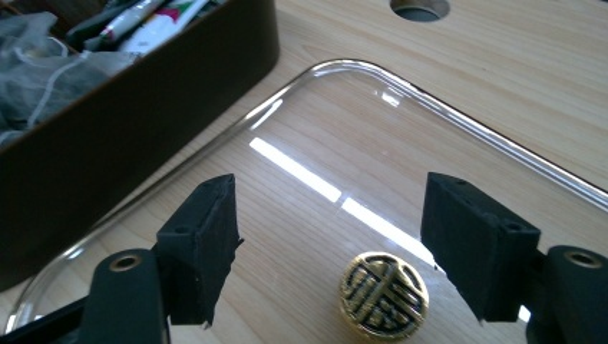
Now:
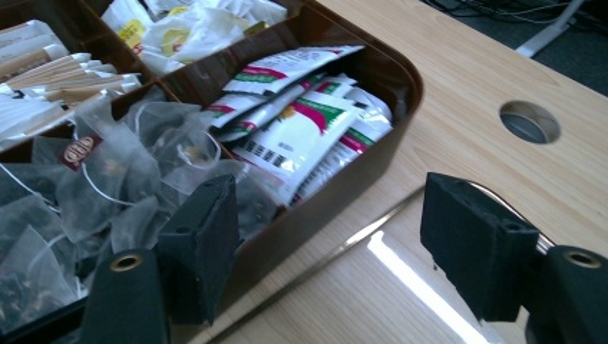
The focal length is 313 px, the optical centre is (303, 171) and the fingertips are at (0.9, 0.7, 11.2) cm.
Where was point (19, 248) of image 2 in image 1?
out of view
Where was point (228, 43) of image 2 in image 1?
out of view
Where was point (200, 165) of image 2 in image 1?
[44, 65]
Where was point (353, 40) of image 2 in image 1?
out of view
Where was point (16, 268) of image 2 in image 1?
out of view
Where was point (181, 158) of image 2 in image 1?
[21, 60]
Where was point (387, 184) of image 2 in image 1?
[273, 78]
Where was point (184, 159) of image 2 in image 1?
[25, 61]
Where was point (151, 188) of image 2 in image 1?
out of view
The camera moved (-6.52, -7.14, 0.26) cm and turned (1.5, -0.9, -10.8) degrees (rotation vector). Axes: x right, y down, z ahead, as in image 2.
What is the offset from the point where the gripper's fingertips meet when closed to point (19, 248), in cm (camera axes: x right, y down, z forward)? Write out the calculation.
Match in image 1: out of view, so can't triangulate
Depth by eye ≈ 13.1 cm
Right of the camera = (x - centre x) · depth / focal length = (19 - 303) · 13.1 / 313 = -11.9 cm
Down from the camera = (y - centre y) · depth / focal length = (248 - 171) · 13.1 / 313 = 3.2 cm
From the fingertips = (right, down, depth) - fingertips = (-11.9, 3.2, 13.1) - (0.9, 0.7, 11.2) = (-12.8, 2.5, 1.9) cm
Is that point where the fingertips would close? no
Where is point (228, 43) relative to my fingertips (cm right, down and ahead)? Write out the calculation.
Match in image 1: out of view, so can't triangulate
Depth by eye ≈ 21.6 cm
Right of the camera = (x - centre x) · depth / focal length = (228 - 303) · 21.6 / 313 = -5.2 cm
Down from the camera = (y - centre y) · depth / focal length = (43 - 171) · 21.6 / 313 = -8.8 cm
From the fingertips = (right, down, depth) - fingertips = (-5.2, -8.8, 21.6) - (0.9, 0.7, 11.2) = (-6.1, -9.5, 10.4) cm
Is that point where the fingertips would close? no
